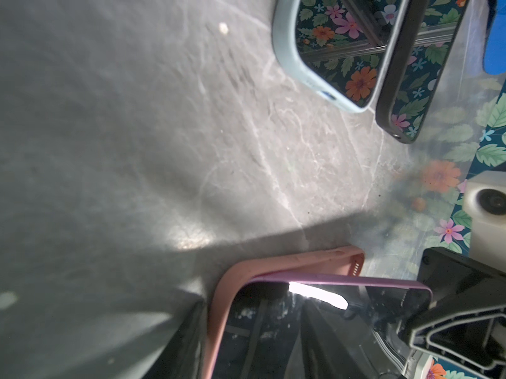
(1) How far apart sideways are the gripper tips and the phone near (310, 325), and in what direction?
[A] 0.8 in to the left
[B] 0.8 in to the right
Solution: [B] 0.8 in to the right
